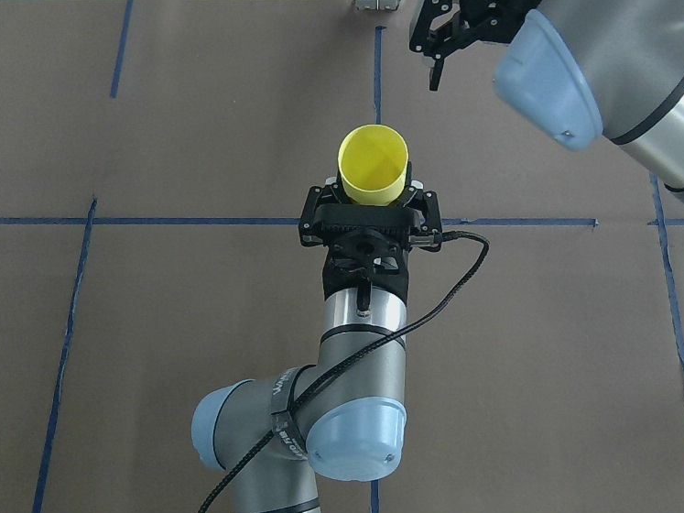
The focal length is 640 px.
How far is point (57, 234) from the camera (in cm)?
89.0
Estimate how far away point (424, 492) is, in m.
0.77
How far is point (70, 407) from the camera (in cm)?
80.0
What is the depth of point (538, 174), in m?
0.93
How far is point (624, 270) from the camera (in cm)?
87.5
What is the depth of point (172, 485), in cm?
76.8
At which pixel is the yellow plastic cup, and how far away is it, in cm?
(373, 159), 63.2 cm
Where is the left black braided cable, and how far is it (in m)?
(203, 496), 0.764 m
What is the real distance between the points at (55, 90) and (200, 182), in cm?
28.4
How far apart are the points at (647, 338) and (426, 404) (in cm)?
30.6
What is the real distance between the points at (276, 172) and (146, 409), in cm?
37.1
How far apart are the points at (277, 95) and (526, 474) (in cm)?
65.1
